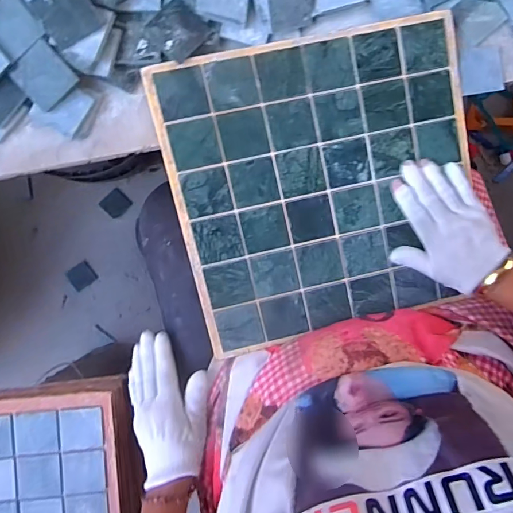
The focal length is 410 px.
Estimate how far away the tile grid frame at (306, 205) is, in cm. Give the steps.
Edges: (176, 211), (469, 152)
True size ≈ 33.3 cm
Size in the image = √((469 - 176)² + (211 - 152)²) = 299 px
Distance from the camera = focal length · true size / size in the image = 410 · 33.3 / 299 = 45.7 cm
